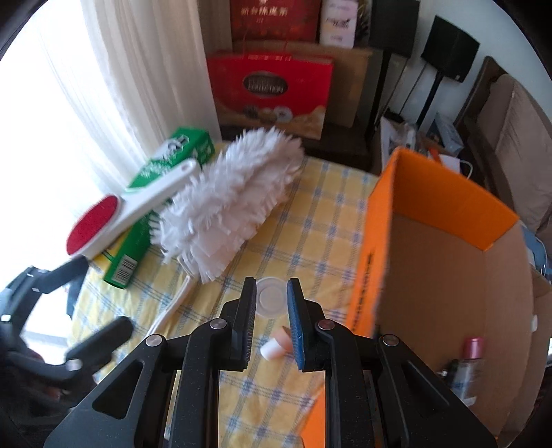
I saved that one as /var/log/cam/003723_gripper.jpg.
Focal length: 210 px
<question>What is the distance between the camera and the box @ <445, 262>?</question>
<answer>about 20.5 centimetres</answer>
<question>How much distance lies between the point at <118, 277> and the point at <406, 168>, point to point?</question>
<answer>about 33.5 centimetres</answer>
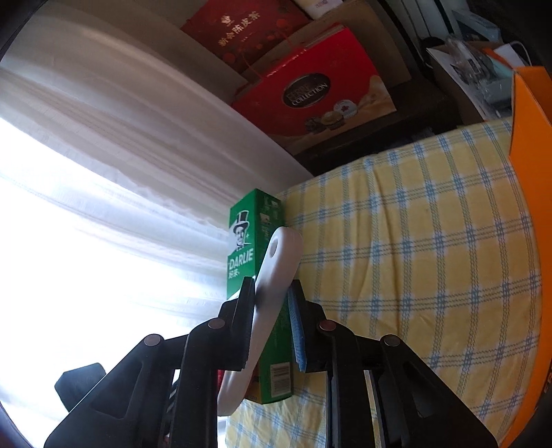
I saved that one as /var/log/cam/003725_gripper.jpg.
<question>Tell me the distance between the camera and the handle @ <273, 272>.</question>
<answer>about 11.2 centimetres</answer>
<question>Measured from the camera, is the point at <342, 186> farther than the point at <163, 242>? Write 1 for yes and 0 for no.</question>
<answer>0</answer>
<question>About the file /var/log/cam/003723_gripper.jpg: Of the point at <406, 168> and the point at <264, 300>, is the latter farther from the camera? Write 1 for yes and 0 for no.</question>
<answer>0</answer>
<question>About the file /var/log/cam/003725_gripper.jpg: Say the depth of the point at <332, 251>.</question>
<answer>about 20.0 centimetres</answer>
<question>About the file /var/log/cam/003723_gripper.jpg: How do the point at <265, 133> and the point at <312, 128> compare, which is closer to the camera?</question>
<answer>the point at <265, 133></answer>
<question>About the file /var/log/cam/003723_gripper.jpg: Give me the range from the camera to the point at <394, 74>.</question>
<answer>about 57.9 centimetres</answer>
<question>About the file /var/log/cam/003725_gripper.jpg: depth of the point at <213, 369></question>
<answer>about 6.0 centimetres</answer>
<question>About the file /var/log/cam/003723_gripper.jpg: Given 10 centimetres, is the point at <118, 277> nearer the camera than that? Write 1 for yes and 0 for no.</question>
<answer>0</answer>
